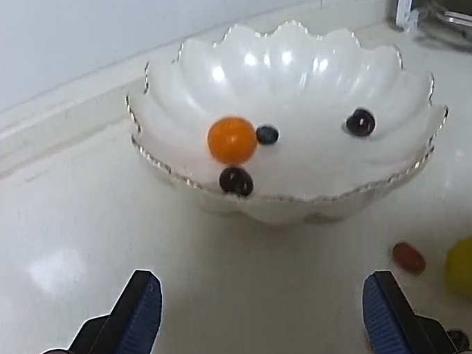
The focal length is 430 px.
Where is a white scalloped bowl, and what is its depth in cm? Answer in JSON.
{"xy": [287, 79], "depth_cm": 47.5}
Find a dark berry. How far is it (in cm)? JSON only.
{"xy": [237, 182], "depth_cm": 34.3}
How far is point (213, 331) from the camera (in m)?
0.277
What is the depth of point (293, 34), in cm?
47.6
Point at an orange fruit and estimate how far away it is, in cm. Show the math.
Location: (233, 141)
Edge pixels: (207, 141), (257, 141)
Size in pixels = 257 − 207 = 50 px
Actual size ≈ 4.4 cm
Depth = focal length × actual size ÷ size in pixels = 430 × 4.4 ÷ 50 = 37.8 cm
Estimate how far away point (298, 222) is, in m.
0.348
